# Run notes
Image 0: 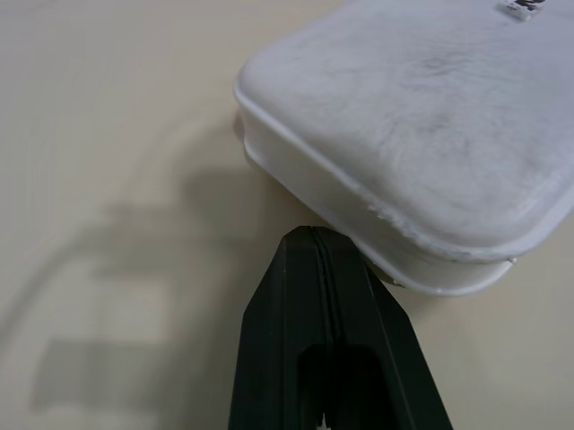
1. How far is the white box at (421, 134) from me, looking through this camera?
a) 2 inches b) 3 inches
b)
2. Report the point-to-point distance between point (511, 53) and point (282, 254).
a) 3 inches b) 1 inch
a)
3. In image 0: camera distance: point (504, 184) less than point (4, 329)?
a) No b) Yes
b)
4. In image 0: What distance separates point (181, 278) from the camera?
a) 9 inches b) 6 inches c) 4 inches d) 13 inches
c)
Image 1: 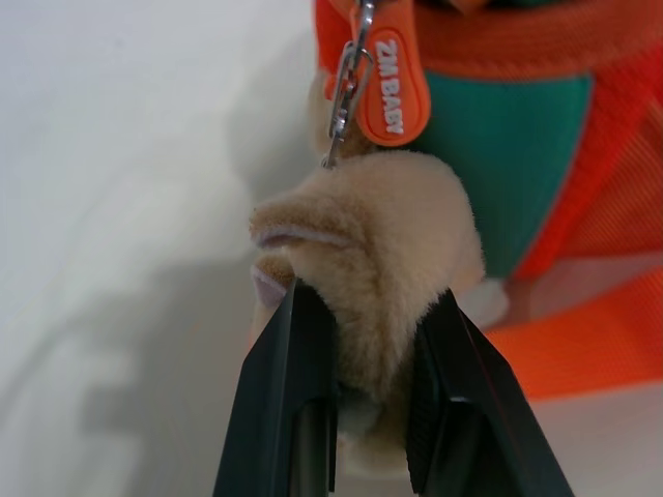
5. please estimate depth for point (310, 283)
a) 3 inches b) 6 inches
a)
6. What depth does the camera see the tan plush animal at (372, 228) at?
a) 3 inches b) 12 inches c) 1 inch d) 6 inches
a)
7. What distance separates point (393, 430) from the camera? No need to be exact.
3 inches.
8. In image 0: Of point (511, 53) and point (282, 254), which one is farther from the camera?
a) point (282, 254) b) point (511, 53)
b)
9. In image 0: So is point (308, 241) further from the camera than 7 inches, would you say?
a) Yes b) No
b)
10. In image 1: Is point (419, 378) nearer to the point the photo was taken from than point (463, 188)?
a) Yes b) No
a)
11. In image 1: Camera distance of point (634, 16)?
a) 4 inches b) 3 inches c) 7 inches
b)
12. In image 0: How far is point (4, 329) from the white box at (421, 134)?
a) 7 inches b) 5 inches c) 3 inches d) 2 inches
b)
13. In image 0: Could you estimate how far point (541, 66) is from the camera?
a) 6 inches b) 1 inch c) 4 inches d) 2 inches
c)
